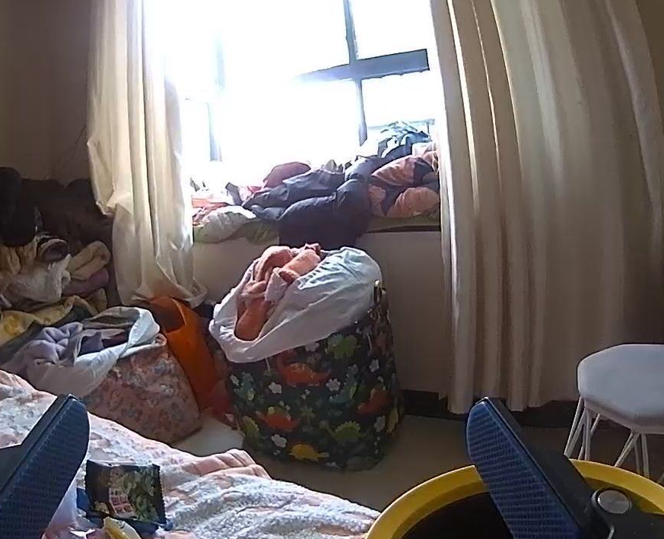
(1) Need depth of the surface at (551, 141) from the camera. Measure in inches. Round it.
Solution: ~46 inches
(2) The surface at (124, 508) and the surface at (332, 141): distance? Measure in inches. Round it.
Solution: ~87 inches
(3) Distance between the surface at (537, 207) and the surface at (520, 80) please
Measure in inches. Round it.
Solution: ~14 inches
